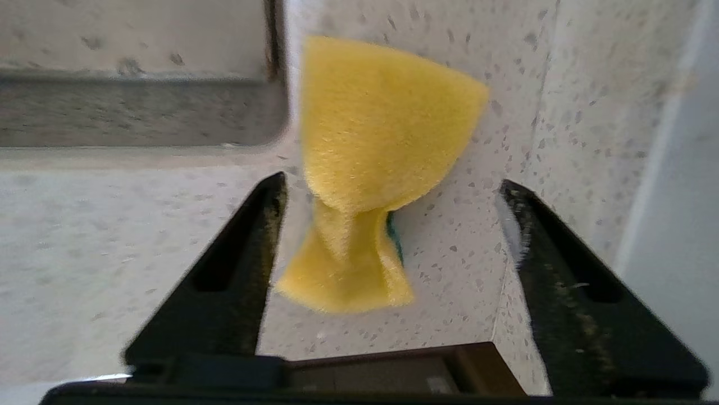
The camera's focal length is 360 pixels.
The spot at pixel (531, 67) lies at a distance from the yellow sponge at pixel (371, 169) of about 8.3 centimeters.
The yellow sponge at pixel (371, 169) sits 13.9 centimeters from the camera.
The distance from the camera to the spot at pixel (329, 334) exceeds that to the spot at pixel (95, 173) by 4.5 centimeters.
